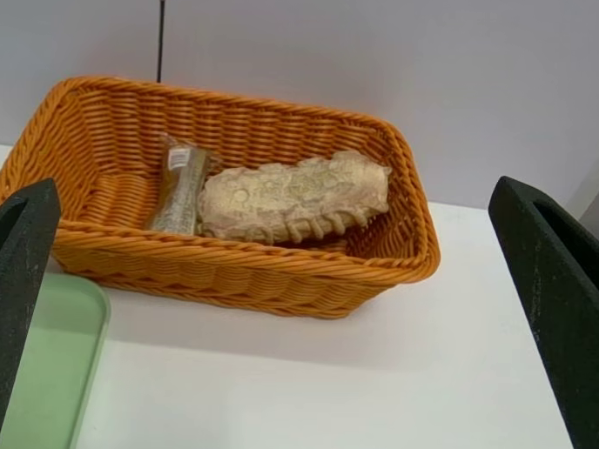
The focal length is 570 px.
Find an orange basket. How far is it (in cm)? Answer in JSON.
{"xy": [220, 269], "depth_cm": 37.4}
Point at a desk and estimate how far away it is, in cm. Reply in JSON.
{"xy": [324, 425], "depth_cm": 36.5}
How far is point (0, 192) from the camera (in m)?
0.36
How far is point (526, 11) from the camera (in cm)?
43.1
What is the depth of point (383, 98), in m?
0.49
